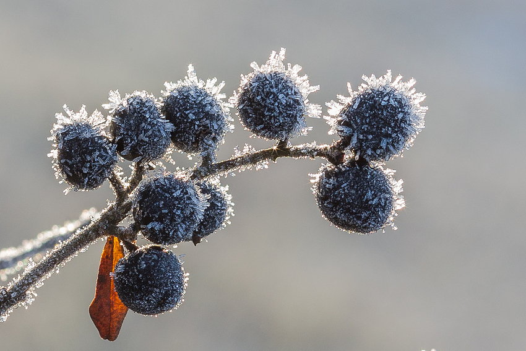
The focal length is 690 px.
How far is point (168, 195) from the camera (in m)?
0.066
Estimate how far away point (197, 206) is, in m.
0.067
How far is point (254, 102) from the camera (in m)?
0.068
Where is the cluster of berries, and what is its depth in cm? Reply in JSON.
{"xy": [202, 135], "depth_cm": 6.8}
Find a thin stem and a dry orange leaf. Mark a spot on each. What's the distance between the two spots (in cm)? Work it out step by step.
Thin stem: at (273, 155), depth ~ 7.1 cm
Dry orange leaf: at (107, 293), depth ~ 7.7 cm
Gap across the image ~ 2.4 cm
Depth gap = 7.7 - 7.1 = 0.6 cm
Straight-line distance = sqrt(gap across the image**2 + depth gap**2) = sqrt(2.4**2 + 0.6**2) = 2.5 cm
